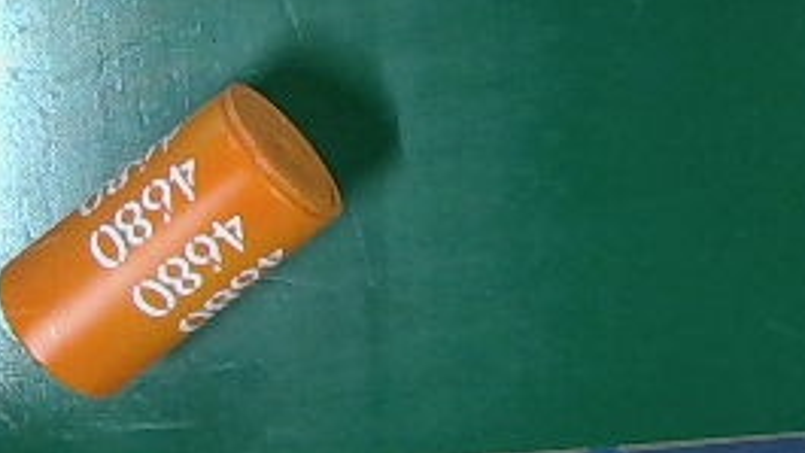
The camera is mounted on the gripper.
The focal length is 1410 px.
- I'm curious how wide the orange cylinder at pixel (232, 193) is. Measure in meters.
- around 0.046 m
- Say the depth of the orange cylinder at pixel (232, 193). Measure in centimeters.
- around 37.1 cm
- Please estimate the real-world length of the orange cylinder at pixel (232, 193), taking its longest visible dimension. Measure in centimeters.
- around 9.2 cm
